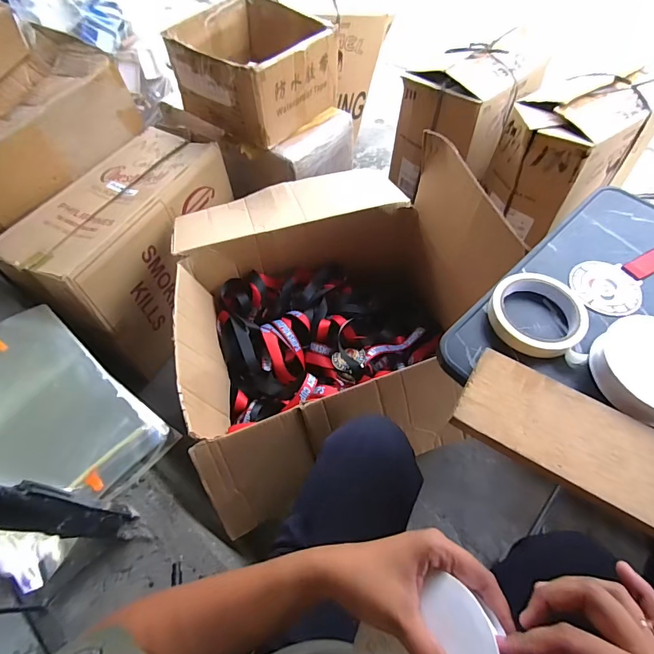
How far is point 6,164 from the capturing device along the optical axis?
92.6cm

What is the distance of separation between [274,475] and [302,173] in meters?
0.845

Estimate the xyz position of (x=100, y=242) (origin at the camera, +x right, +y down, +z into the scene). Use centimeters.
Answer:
(-50.8, -19.0, 92.6)

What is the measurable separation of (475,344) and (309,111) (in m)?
1.034

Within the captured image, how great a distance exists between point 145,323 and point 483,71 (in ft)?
3.610

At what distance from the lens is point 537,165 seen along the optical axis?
0.940 meters

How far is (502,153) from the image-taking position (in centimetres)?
102.3

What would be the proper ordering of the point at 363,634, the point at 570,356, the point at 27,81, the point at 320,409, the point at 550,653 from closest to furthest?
the point at 550,653 → the point at 363,634 → the point at 570,356 → the point at 320,409 → the point at 27,81

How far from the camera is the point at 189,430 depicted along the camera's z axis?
673mm

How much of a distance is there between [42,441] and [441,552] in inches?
28.98

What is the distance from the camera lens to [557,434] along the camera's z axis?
0.348 m

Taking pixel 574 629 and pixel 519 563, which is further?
pixel 519 563

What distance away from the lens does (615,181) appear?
3.565 ft

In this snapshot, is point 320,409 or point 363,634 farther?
point 320,409

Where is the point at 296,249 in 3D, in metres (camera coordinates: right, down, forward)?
(-0.072, -0.186, 0.969)

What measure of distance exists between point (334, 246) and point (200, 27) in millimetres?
724

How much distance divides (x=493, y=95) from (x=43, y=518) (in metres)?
1.225

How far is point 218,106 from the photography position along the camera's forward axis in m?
1.086

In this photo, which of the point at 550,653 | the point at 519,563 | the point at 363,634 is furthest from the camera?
the point at 519,563

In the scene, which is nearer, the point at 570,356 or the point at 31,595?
the point at 570,356

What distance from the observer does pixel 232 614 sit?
32.0 cm

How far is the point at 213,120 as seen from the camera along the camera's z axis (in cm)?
115.0

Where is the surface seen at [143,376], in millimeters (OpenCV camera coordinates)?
(-528, 142, 1186)
